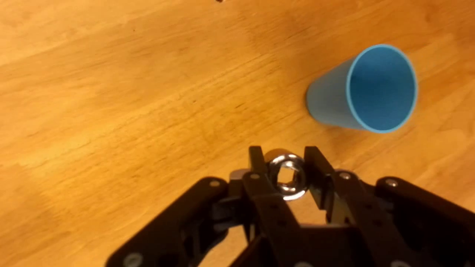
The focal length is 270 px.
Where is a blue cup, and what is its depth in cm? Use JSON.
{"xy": [362, 96], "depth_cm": 29.4}
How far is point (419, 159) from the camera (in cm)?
35.3
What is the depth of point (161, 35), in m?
0.26
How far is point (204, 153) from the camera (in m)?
0.27
